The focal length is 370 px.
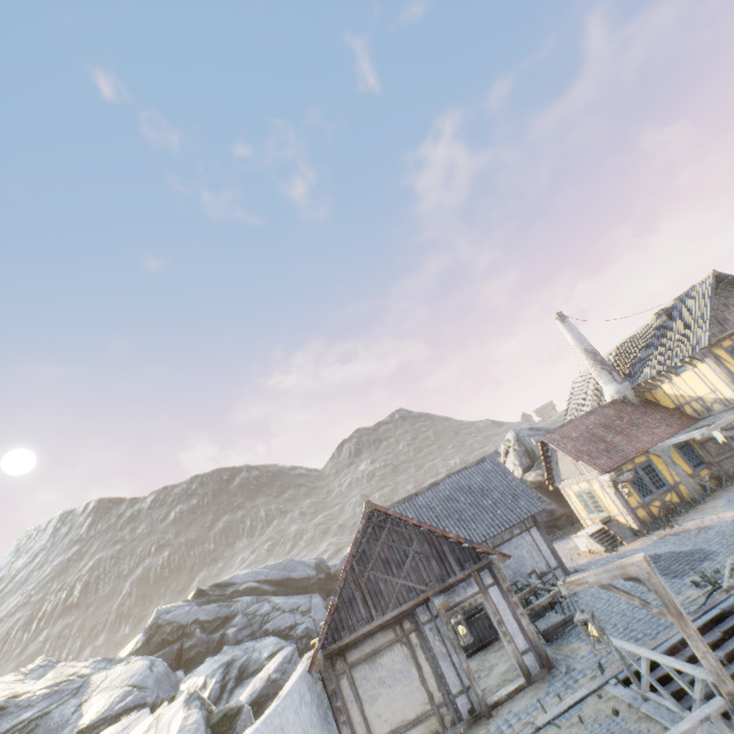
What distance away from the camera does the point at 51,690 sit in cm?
1638

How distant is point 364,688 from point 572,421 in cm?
1726

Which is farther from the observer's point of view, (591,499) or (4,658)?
(4,658)

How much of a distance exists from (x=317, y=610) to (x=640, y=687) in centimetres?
2067

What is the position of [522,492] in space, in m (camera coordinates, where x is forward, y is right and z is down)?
(17.00, 7.20, 5.82)

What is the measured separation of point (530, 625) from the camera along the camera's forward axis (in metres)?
10.5

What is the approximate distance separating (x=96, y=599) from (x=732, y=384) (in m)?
105

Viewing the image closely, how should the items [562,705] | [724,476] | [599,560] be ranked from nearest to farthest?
[562,705] < [599,560] < [724,476]

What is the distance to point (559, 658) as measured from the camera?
1027 centimetres

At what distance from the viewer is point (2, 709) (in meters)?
15.1

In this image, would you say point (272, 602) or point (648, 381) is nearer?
point (648, 381)

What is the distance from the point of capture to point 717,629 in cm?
874

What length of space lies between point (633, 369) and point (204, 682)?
28.0 meters

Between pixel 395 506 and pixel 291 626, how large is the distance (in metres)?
11.7

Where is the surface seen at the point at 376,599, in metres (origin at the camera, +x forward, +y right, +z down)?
(10.53, 0.28, 6.66)

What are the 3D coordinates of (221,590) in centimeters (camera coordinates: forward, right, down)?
(2716, -1074, 1651)

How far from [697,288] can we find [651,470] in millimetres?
9740

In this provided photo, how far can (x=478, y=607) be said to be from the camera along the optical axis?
14172 millimetres

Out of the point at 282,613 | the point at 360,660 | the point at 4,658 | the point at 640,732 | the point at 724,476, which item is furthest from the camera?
the point at 4,658

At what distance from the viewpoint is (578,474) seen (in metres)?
19.5

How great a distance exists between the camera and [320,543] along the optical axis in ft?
227

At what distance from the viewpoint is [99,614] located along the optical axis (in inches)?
2864

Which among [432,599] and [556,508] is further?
[556,508]
